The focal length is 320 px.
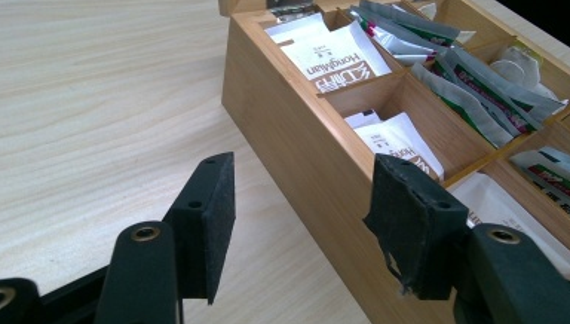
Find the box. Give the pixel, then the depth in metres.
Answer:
[293, 138], 0.182 metres

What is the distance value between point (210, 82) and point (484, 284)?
241mm

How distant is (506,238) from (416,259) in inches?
0.75

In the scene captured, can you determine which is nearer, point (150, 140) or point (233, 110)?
point (150, 140)

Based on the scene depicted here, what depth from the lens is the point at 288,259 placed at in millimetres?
189

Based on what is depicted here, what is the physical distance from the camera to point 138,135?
0.216 meters

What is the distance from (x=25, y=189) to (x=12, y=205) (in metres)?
0.011

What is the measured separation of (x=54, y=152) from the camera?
196 millimetres

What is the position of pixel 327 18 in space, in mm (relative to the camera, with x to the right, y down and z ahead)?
(29, -99, 223)

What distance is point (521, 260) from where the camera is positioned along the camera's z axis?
62 mm

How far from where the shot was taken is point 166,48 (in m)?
0.277

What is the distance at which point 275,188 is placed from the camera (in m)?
0.216

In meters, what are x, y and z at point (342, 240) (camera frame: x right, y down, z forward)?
(0.031, 0.042, 0.174)

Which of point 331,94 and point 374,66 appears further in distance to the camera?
point 374,66

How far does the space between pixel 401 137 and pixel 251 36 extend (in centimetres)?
10.9

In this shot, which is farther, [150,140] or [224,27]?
[224,27]

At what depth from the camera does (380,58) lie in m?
0.208

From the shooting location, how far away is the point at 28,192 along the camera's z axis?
0.582 ft
